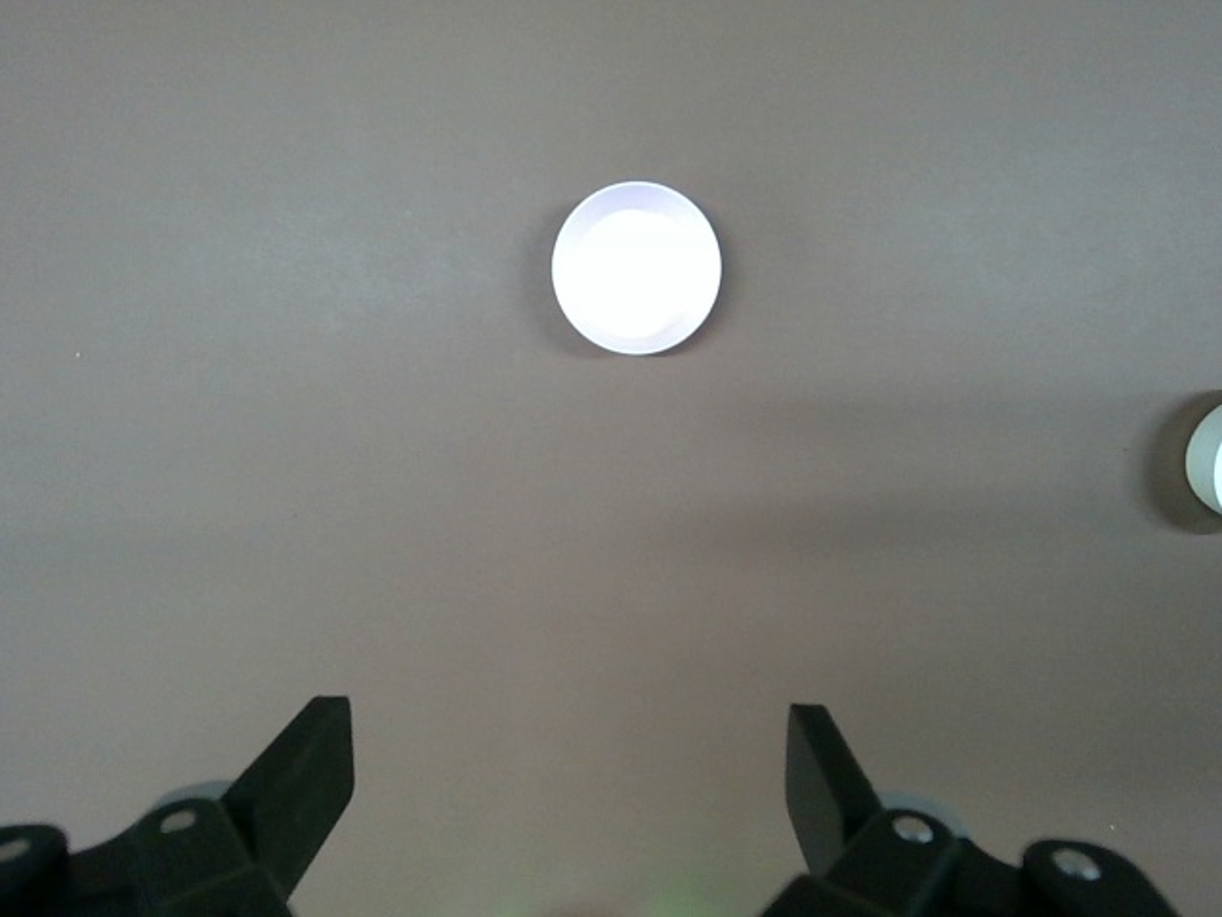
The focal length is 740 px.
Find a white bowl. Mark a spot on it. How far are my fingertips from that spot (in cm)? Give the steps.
Where the fingertips would meet: at (570, 746), depth ≈ 16.4 cm
White bowl: at (638, 256), depth ≈ 56.6 cm
Ahead = object depth − fingertip depth = 56.6 − 16.4 = 40.2 cm
Right of the fingertips ≈ 2.7 cm
Down from the fingertips ≈ -22.3 cm
Distance = √(ahead² + right² + down²) = √(40.2² + 2.7² + (-22.3)²) = 46.1 cm
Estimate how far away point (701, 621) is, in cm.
62.0
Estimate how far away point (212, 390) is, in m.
0.586
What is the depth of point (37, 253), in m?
0.567
